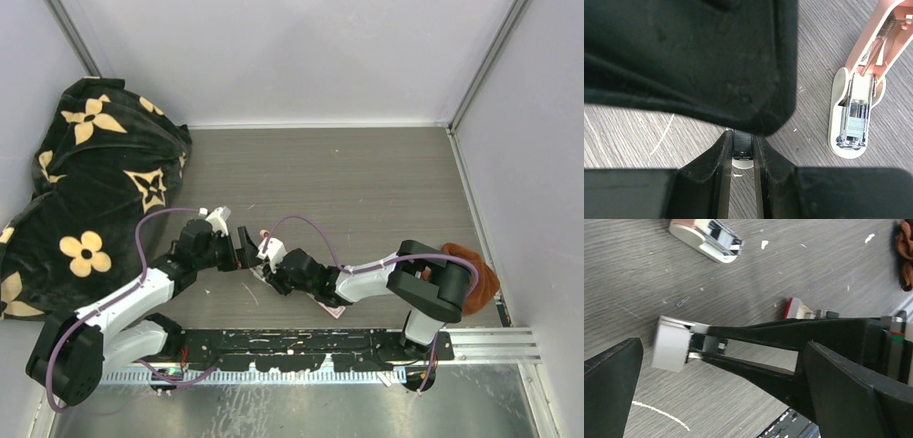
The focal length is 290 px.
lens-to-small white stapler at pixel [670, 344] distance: 7.6 inches.
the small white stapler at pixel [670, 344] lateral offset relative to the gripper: Left: 1.4 inches.
